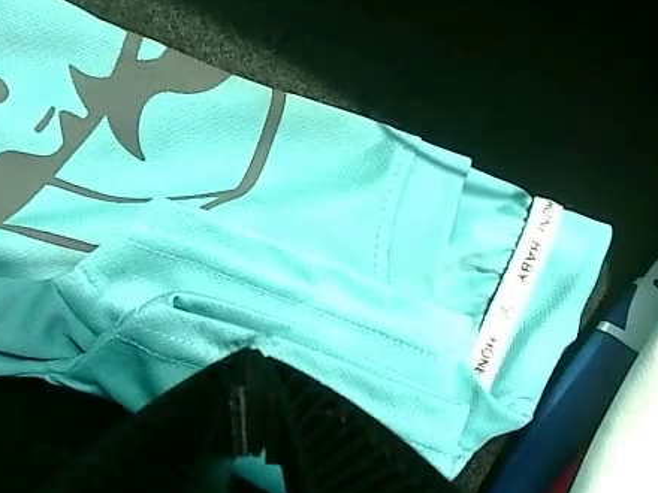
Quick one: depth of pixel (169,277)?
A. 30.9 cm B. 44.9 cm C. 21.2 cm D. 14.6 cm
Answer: C. 21.2 cm
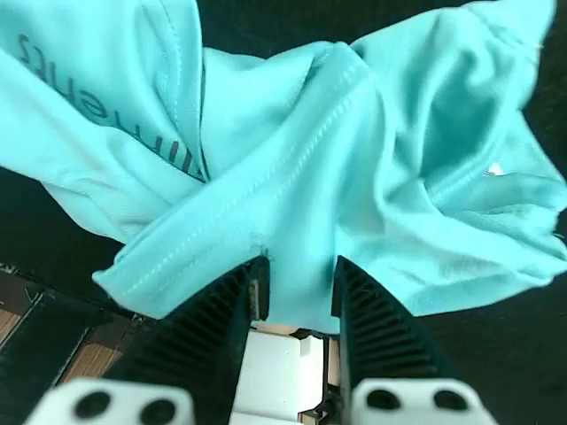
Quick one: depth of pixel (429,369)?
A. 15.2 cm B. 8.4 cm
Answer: B. 8.4 cm
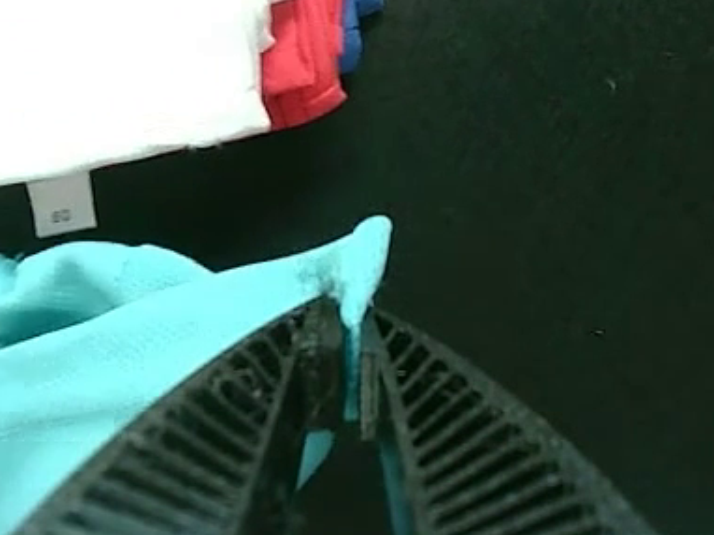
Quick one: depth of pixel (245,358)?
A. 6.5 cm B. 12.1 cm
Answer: B. 12.1 cm
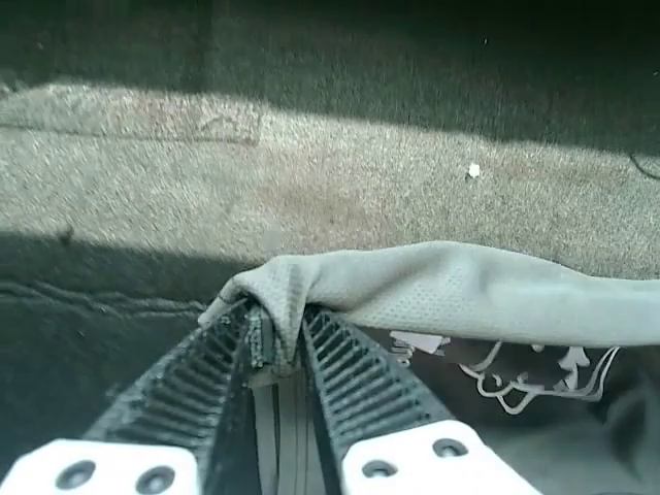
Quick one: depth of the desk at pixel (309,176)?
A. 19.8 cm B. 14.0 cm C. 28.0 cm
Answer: C. 28.0 cm
